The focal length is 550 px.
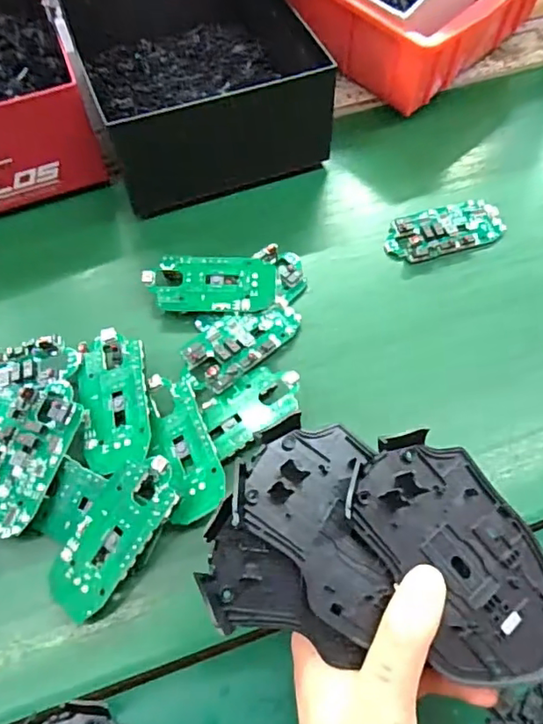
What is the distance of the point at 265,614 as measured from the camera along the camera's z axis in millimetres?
244

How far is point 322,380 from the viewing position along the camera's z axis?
1.280ft

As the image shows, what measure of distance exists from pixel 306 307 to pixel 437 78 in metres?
0.28

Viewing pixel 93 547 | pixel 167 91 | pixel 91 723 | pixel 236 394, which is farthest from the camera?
pixel 167 91

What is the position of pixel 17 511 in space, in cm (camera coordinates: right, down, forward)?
(-15.3, 9.0, 32.8)

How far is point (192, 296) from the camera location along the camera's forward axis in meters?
0.41

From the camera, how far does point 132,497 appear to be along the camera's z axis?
1.073ft

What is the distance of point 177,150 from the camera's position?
47.6cm

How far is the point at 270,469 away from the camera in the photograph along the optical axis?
9.96 inches

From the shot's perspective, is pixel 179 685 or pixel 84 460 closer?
pixel 179 685

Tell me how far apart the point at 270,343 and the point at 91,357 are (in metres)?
0.12

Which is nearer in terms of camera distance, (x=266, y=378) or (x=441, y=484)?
(x=441, y=484)

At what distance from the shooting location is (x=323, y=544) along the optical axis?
0.809 ft

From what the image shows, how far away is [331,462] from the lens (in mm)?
261

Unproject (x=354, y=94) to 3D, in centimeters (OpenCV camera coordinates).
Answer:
(8.2, -26.3, 53.8)

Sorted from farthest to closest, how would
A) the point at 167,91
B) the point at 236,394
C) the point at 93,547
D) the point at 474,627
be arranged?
the point at 167,91
the point at 236,394
the point at 93,547
the point at 474,627

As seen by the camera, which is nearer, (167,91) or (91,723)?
(91,723)

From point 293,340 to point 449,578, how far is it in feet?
0.67

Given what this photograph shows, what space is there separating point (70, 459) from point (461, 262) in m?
0.33

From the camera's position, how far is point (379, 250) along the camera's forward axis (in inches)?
17.72

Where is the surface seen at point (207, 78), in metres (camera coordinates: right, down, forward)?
(-0.063, -0.281, 0.542)

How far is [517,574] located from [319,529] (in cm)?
9.2

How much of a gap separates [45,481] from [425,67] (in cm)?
44.5
